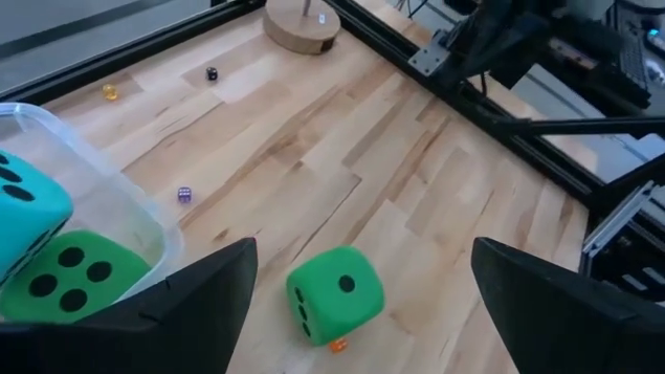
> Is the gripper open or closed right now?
The gripper is open.
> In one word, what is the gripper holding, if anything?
Nothing
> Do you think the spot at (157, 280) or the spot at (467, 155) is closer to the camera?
The spot at (157, 280) is closer to the camera.
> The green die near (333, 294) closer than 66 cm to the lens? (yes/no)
yes
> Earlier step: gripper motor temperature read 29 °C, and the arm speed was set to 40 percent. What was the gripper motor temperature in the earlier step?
The gripper motor temperature was 29 °C.
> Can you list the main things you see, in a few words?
Large and tiny dice, a clear plastic bin, a wooden tabletop
